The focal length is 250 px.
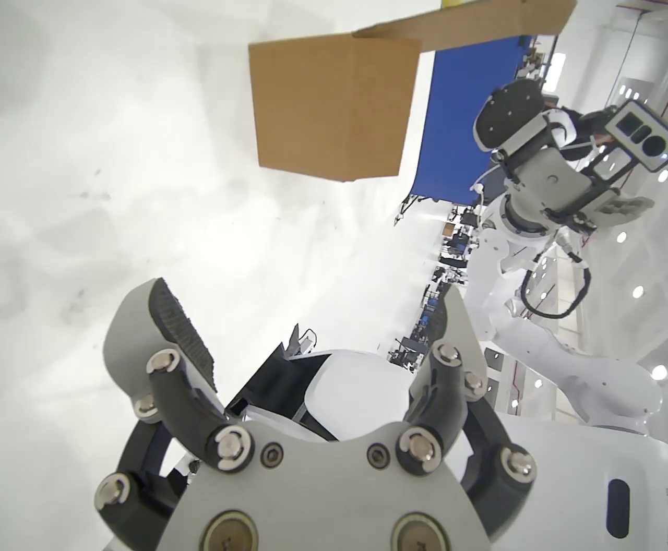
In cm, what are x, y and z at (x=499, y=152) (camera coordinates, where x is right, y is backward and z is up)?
(15.7, -21.7, 11.8)

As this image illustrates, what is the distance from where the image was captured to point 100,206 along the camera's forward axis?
124mm

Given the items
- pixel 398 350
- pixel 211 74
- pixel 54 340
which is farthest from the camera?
pixel 398 350

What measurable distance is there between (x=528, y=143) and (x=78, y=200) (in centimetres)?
32.7

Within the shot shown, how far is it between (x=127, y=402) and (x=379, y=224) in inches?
18.15

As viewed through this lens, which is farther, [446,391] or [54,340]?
[54,340]

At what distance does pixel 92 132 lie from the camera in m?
0.110

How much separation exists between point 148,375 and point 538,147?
319 mm

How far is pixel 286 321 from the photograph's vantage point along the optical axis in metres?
0.327

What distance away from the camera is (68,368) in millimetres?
133

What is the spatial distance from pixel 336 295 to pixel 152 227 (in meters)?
2.171

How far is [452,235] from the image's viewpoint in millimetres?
6846

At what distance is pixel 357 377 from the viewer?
0.472 meters

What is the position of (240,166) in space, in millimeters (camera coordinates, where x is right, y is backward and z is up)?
(-65, -189, 89)

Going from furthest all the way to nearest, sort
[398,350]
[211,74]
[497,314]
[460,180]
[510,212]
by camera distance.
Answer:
[398,350] → [460,180] → [497,314] → [510,212] → [211,74]

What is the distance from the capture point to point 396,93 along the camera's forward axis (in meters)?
0.144

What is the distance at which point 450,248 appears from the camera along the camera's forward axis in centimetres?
701.0

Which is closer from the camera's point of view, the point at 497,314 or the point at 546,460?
the point at 546,460

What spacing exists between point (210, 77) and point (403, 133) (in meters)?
0.126

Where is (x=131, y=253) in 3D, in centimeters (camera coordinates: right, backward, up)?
(-11.6, -14.5, 1.7)

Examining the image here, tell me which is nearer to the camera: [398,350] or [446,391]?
[446,391]

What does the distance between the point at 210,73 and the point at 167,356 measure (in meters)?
0.168

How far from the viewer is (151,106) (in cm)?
12.7
